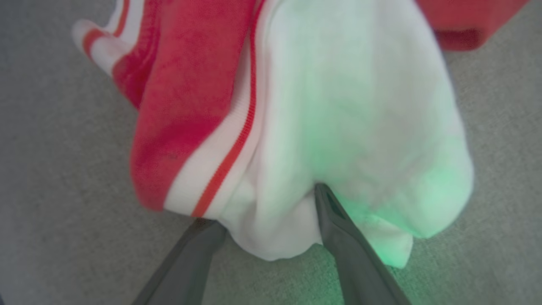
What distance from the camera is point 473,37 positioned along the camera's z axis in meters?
0.093

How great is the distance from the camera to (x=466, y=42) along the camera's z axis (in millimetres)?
95

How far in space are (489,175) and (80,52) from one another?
7.62 inches

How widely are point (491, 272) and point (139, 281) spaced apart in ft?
0.511

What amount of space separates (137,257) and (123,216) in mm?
17

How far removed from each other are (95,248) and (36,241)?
1.00 inches

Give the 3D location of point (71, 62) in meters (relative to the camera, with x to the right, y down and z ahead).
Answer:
(-0.084, -0.039, 0.085)

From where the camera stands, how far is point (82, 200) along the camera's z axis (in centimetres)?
8.1

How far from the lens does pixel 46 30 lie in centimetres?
8.4

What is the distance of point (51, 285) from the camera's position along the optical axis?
78 millimetres

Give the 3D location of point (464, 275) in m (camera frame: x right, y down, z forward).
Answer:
(0.089, 0.056, 0.090)

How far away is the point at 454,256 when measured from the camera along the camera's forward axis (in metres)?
0.090

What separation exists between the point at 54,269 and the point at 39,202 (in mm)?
28

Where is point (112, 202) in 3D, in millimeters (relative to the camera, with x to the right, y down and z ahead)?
(-63, 20, 82)

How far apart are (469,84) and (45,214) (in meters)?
0.197

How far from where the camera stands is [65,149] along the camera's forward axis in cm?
8.3

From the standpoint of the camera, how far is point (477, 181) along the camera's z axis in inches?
3.67

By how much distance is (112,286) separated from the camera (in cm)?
7.9
